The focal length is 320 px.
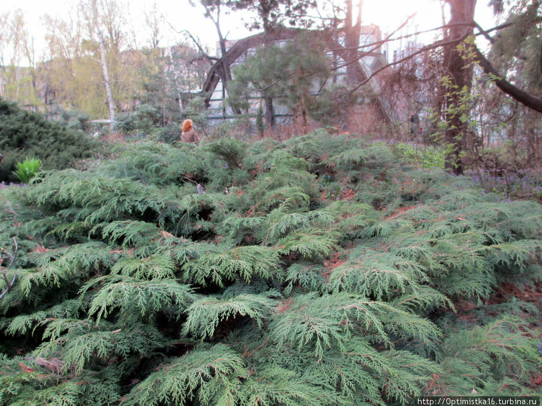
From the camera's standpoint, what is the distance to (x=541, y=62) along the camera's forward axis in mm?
3934

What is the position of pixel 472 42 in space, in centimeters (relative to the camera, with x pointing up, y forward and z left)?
(208, 416, -260)

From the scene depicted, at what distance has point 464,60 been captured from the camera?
5.05 metres

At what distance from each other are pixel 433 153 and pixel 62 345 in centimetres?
654

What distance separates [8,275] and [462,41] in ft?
19.1

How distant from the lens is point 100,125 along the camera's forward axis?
17062 millimetres

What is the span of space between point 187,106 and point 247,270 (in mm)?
16508

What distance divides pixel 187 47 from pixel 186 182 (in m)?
21.4

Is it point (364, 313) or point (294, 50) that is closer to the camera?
point (364, 313)

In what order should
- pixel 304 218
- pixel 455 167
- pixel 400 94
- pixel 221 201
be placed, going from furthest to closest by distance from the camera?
pixel 400 94
pixel 455 167
pixel 221 201
pixel 304 218

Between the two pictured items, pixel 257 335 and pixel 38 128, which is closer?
pixel 257 335

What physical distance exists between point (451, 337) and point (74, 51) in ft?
93.8

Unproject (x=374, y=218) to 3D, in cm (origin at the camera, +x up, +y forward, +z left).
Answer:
(-12, 246, -79)

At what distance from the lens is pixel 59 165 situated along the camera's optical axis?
736 cm

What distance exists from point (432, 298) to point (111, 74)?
951 inches

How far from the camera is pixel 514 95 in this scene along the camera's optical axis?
14.7 ft

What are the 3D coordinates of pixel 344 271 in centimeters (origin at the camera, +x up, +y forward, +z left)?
(-35, 166, -38)

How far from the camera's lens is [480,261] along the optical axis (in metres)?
1.83

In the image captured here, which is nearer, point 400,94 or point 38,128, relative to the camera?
point 400,94

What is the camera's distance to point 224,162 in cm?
342

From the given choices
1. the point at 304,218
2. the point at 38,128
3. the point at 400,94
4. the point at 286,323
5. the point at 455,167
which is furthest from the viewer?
the point at 38,128

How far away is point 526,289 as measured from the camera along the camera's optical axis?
8.58 feet

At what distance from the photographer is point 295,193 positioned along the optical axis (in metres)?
2.36
